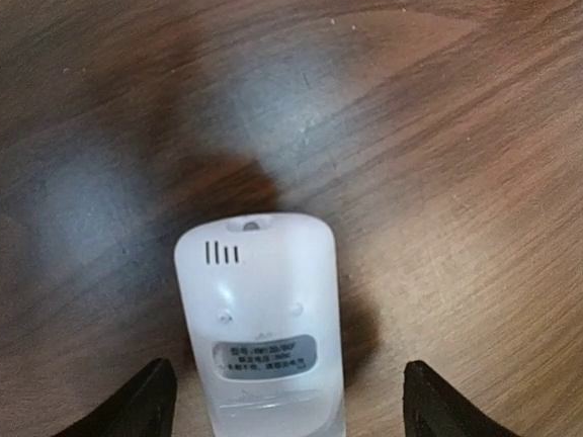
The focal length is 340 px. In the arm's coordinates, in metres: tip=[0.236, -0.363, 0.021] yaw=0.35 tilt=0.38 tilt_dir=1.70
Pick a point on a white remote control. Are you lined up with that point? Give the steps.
White remote control: pixel (257, 274)
Where the gripper would land: (289, 381)
Offset right in the picture ~ -0.009 m
Offset up in the picture ~ 0.036 m
Picture right, in the arm's axes = (cos(yaw), sin(yaw)) = (cos(0.35), sin(0.35)) = (0.939, 0.343)
Picture up, in the arm's axes = (-sin(yaw), cos(yaw)) = (-0.343, 0.939)
Move = offset right * picture right + offset up * picture up = -0.009 * (0.939, 0.343) + 0.036 * (-0.343, 0.939) = (-0.021, 0.031) m
Goal = tip + move = (0.236, -0.363) + (-0.021, 0.031) = (0.215, -0.332) m
Distance to move = sqrt((-0.021)**2 + 0.031**2) = 0.037 m
Lined up (within 0.02 m)? 0.037 >= 0.02, so no
